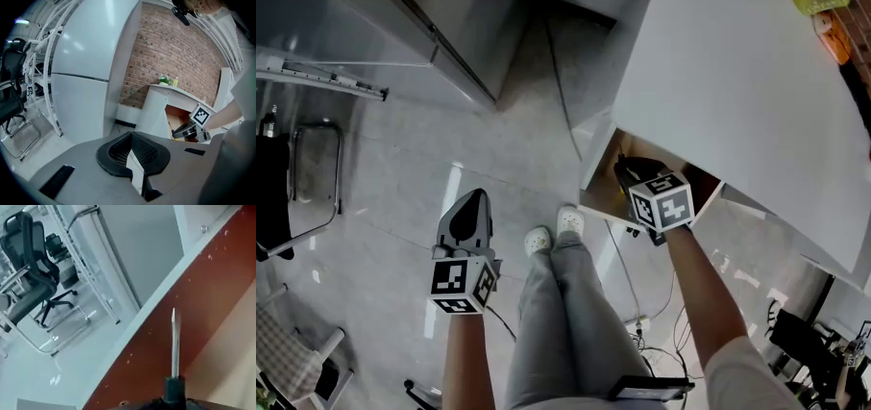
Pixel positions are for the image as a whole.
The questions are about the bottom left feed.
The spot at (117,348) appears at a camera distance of 0.116 m.
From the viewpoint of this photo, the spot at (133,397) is 0.134 m away.
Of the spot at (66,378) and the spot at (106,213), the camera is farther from the spot at (66,378).
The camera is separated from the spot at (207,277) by 0.114 m.
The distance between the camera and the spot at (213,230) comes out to 0.105 m.
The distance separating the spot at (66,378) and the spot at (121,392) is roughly 1.032 m.
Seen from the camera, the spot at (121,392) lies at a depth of 0.125 m.
